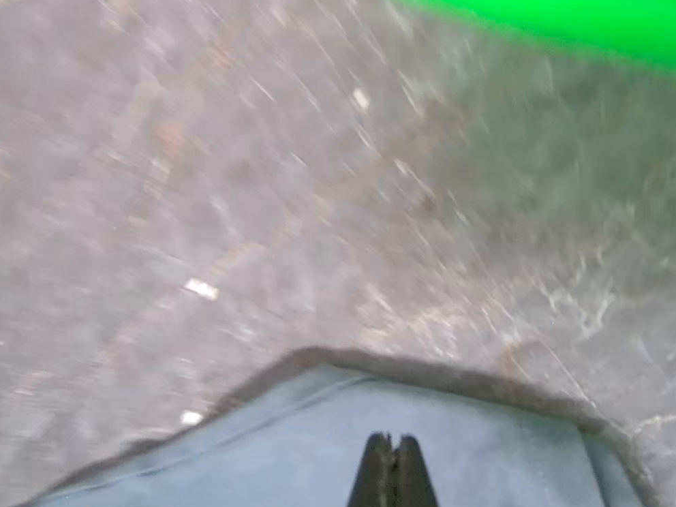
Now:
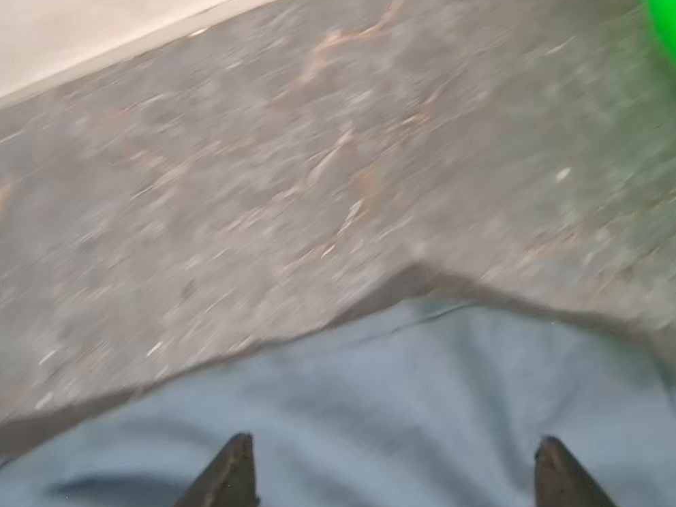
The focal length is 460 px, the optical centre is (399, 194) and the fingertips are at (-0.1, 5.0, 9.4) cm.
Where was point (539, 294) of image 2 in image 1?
[338, 239]
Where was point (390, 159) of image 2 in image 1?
[191, 106]
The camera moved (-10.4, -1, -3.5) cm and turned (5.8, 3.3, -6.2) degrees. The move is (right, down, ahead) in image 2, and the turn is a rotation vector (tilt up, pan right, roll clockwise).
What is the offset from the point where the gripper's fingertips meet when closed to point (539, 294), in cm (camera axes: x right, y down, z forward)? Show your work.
In image 1: (338, 239)
Lens distortion: small
Without the rotation = (338, 239) rotated by (-5.8, -3.3, 6.2) degrees = (303, 279)
Parallax in x = 303 - 539 = -236 px
Pixels from centre = 303 - 399 = -96 px
Depth = (focal length * move right - pixels from centre * move ahead) / parallax = (460 * (-10.4) - (-96) * (-3.5)) / (-236) = (-4784 - 336) / (-236) = -5120 / (-236) = 21.7 cm
Right of the camera ~ 6.6 cm
Down from the camera ~ 4.4 cm
From the fingertips = (right, down, depth) - fingertips = (6.6, 4.4, 21.7) - (-0.1, 5.0, 9.4) = (6.7, -0.6, 12.3) cm
Between the fingers? no
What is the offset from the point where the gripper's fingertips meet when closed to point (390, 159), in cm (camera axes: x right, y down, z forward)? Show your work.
In image 1: (191, 106)
Lens distortion: small
Without the rotation = (191, 106) rotated by (-5.8, -3.3, 6.2) degrees = (171, 128)
Parallax in x = 171 - 390 = -219 px
Pixels from centre = 171 - 399 = -228 px
Depth = (focal length * move right - pixels from centre * move ahead) / parallax = (460 * (-10.4) - (-228) * (-3.5)) / (-219) = (-4784 - 798) / (-219) = -5582 / (-219) = 25.5 cm
Right of the camera = (x - centre x) * depth / focal length = (390 - 399) * 25.5 / 460 = -0.5 cm
Down from the camera = (y - centre y) * depth / focal length = (159 - 194) * 25.5 / 460 = -1.9 cm
From the fingertips = (right, down, depth) - fingertips = (-0.5, -1.9, 25.5) - (-0.1, 5.0, 9.4) = (-0.4, -6.9, 16.1) cm
Between the fingers? no
